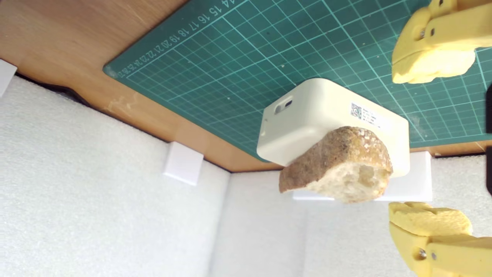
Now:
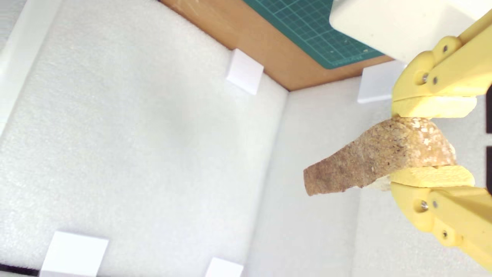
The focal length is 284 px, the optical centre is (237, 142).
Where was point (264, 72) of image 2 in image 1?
[204, 159]
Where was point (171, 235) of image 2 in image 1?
out of view
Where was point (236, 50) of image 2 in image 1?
[174, 142]
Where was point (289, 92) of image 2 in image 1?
[231, 174]
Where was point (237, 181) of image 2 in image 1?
out of view
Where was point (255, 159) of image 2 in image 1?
[197, 251]
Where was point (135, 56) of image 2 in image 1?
[57, 168]
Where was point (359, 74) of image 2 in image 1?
hidden
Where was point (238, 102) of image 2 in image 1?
[178, 195]
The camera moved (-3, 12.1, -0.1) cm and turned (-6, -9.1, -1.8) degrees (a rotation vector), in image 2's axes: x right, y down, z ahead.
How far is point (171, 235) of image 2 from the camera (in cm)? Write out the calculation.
Match in image 1: out of view, so can't triangulate
Depth ≈ 49.3 cm
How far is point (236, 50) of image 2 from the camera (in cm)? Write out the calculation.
Match in image 1: (174, 142)
Lens distortion: small
Corrected for the turn = (174, 142) rotated by (6, 9.1, 1.8) degrees = (220, 111)
Shift in y = 111 - 50 = 61 px
Pixels from centre = 111 - 142 = -31 px
Depth = (focal length · move down - pixels from centre · move ahead) / shift = (284 · 12.1 - (-31) · (-0.1)) / 61 = (3436.4 - 3.1) / 61 = 3433.3 / 61 = 56.3 cm
